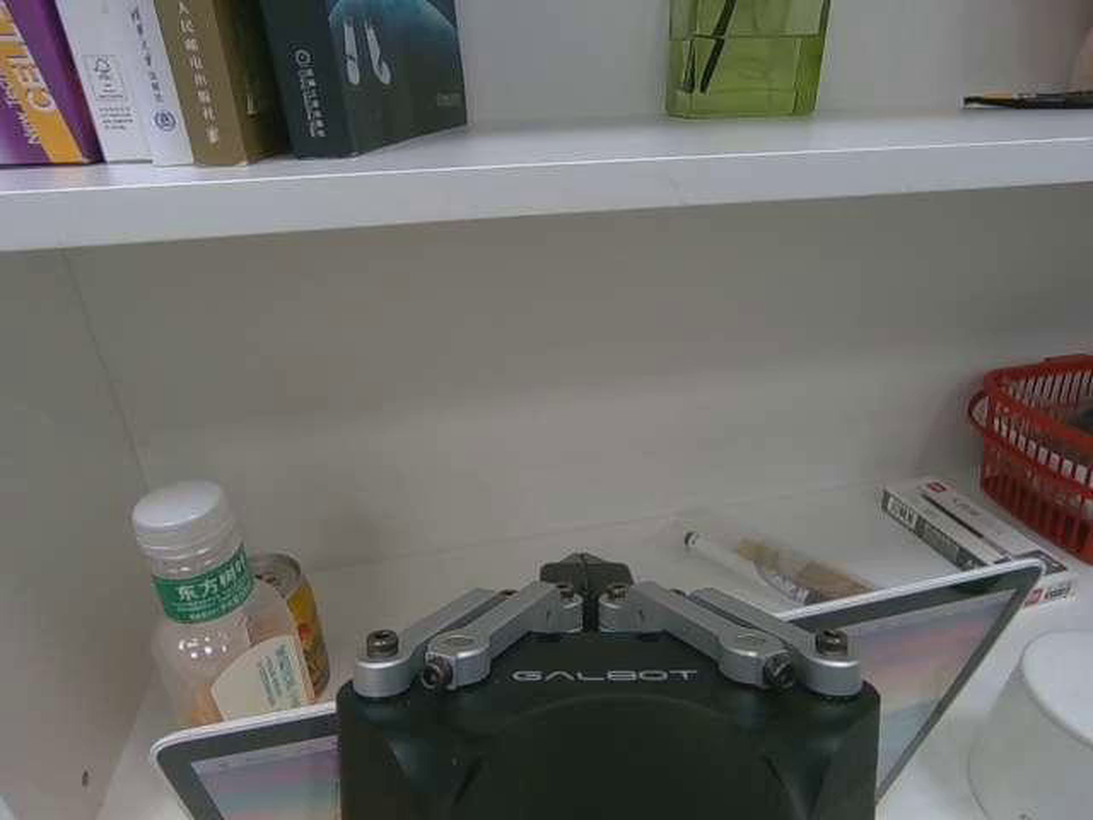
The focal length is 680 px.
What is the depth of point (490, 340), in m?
0.516
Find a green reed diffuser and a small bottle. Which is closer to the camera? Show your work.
Green reed diffuser: pixel (745, 55), depth ≈ 42.6 cm
Small bottle: pixel (226, 641), depth ≈ 32.0 cm
Depths: 32.0 < 42.6
Answer: small bottle
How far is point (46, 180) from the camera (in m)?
0.226
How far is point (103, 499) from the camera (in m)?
0.436
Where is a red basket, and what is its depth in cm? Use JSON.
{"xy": [1037, 460], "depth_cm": 56.2}
